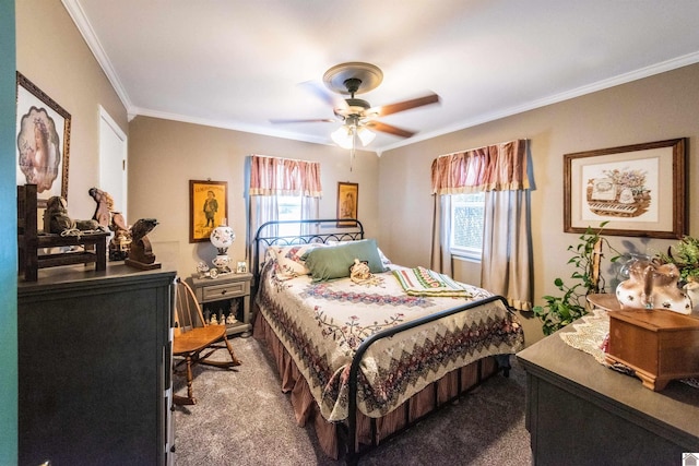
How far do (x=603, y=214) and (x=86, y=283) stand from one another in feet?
10.9

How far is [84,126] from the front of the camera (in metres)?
1.63

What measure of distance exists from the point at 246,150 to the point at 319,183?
1.03 m

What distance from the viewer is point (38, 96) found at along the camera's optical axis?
3.68ft

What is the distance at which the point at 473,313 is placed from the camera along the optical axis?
203 centimetres

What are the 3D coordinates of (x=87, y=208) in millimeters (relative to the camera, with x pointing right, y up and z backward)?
(-1612, 148, -1702)

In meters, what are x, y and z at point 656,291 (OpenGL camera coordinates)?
(0.84, -0.16, -0.75)

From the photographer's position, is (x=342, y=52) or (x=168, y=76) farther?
(x=168, y=76)

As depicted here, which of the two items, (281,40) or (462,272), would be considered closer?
(281,40)

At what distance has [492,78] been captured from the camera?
7.21 feet

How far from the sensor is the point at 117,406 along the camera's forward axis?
3.10 feet

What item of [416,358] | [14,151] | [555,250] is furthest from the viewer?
[555,250]

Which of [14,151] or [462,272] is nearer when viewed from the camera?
[14,151]

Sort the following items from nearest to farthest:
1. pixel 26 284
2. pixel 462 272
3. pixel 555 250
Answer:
pixel 26 284 → pixel 555 250 → pixel 462 272

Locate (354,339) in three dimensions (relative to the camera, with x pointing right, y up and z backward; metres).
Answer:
(0.03, -0.63, -1.63)

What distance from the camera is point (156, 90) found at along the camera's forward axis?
2430mm

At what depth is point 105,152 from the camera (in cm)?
209

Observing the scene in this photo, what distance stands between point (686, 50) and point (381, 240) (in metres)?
3.53

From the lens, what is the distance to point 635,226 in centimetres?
216

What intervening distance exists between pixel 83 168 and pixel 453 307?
2.55 meters

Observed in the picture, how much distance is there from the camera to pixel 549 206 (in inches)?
104

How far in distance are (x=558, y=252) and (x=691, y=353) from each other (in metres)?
2.28

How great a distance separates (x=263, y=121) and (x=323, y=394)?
9.58ft
